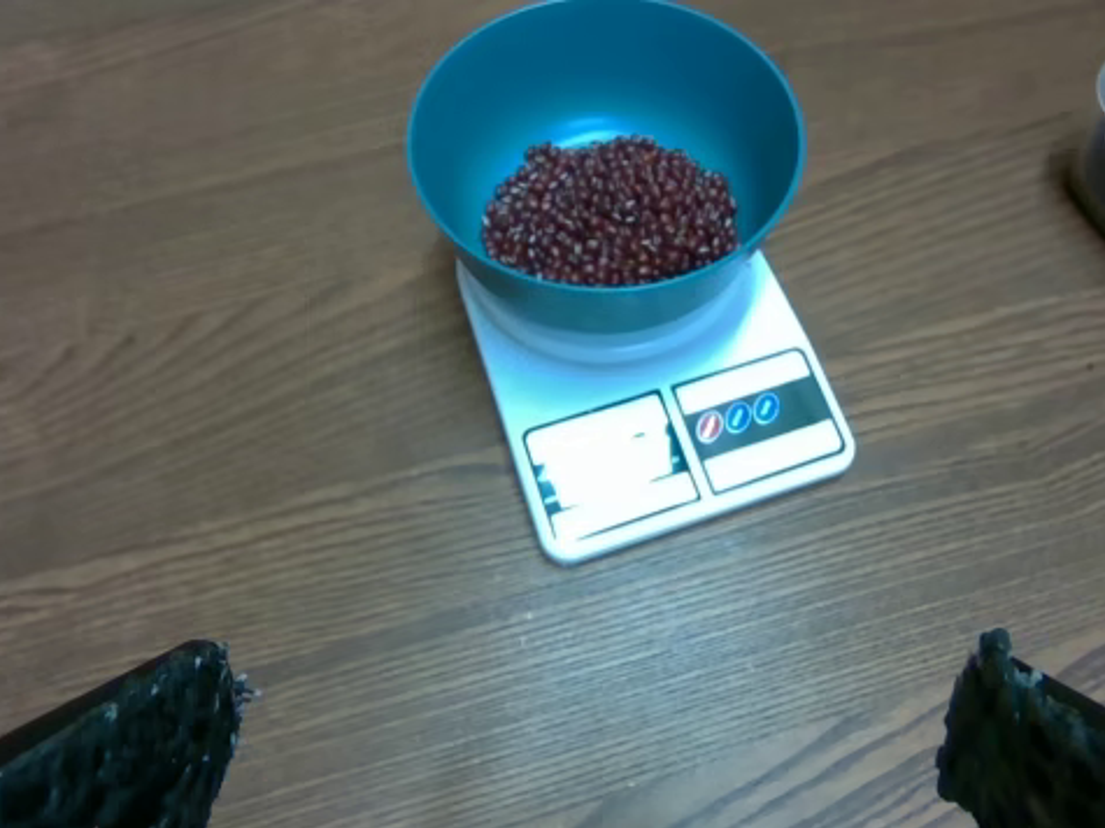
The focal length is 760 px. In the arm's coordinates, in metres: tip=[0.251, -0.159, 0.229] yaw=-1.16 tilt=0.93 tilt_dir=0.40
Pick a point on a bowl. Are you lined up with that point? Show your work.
Bowl: pixel (603, 159)
Going straight down, the gripper lands at: (589, 768)
Gap right in the picture ≈ 0.000 m
Gap up in the picture ≈ 0.280 m
Picture right, in the arm's axes = (cos(yaw), sin(yaw)) = (cos(-1.16), sin(-1.16)) = (0.399, -0.917)
Picture up, in the arm's axes = (-sin(yaw), cos(yaw)) = (0.917, 0.399)
Move = gap right × picture right + gap up × picture up = 0.000 × (0.399, -0.917) + 0.280 × (0.917, 0.399) = (0.257, 0.112) m
New position = tip + move = (0.251, -0.159) + (0.257, 0.112) = (0.508, -0.047) m
Distance to move = √(0.257² + 0.112²) = 0.280 m
Lined up (within 0.02 m)? 0.280 ≥ 0.02, so no
